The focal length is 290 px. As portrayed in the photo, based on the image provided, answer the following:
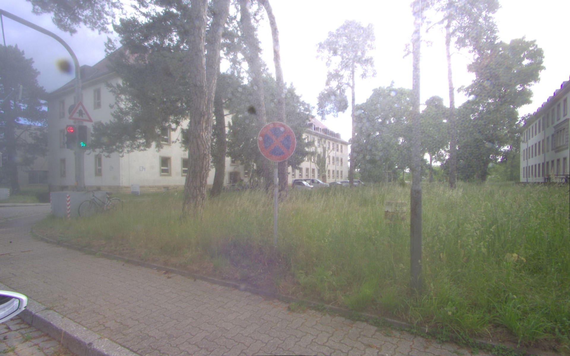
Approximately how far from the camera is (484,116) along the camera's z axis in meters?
41.5

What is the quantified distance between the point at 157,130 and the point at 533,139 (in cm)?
6524

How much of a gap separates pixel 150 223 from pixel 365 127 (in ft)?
147

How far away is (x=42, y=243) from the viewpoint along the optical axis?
6.91m

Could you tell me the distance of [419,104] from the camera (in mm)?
2958

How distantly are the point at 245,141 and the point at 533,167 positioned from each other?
52.5 m

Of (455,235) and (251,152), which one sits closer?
(455,235)

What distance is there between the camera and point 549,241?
3.85 metres

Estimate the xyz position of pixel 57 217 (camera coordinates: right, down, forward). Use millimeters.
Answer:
(-7651, 1102, 9796)

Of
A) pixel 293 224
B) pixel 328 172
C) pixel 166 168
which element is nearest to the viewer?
pixel 293 224

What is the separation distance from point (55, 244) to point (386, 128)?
45.0 meters

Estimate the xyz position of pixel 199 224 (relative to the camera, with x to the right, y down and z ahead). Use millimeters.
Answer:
(-1700, 788, 5790)

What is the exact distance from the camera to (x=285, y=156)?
444 cm

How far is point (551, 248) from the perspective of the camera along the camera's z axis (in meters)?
3.68

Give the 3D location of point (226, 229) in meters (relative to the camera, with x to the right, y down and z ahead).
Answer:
(-1.09, 0.80, 5.34)

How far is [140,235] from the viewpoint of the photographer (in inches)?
244

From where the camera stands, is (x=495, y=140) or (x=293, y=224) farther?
(x=495, y=140)

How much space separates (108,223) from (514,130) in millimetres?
46429

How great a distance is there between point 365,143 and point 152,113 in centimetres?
4196

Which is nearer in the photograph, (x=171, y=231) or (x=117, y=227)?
(x=171, y=231)

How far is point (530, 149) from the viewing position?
54699 millimetres

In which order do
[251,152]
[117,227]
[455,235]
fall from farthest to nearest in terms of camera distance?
[251,152], [117,227], [455,235]

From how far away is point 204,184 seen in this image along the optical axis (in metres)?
7.11
